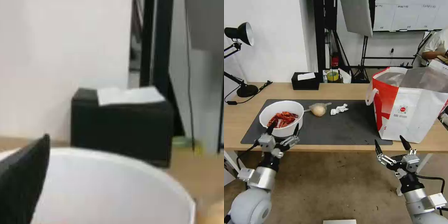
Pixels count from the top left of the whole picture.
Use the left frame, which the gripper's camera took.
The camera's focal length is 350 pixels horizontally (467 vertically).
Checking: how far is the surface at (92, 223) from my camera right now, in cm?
38.4 cm
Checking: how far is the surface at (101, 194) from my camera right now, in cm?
38.7 cm
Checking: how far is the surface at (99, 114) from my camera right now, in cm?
64.4 cm
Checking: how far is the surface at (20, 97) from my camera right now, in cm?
86.4 cm
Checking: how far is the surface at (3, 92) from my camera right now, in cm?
86.6 cm
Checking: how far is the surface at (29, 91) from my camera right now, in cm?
86.1 cm
